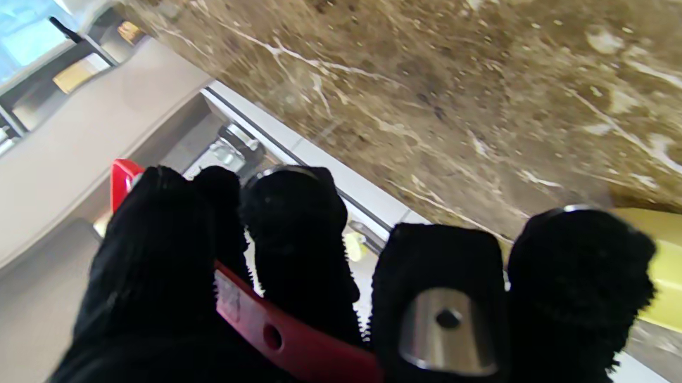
**What's the camera depth reading for point [602, 115]? Answer in a sentence.**
As far as I can tell, point [602, 115] is 22.5 cm from the camera.

**Is point [249, 140] nearer the camera than point [559, 93], or is it the reverse? Answer in a sentence.**
In the comparison between point [249, 140] and point [559, 93], the closer to the camera is point [559, 93].

**What is the direct line distance between point [602, 115] and point [680, 366]? Answer in a sentence.**
distance from point [602, 115] to point [680, 366] is roughly 29.9 cm

**Please report the distance between the lens and point [393, 65]. Answer in a sentence.**
The distance from the camera to point [393, 65] comes out to 30.9 cm.

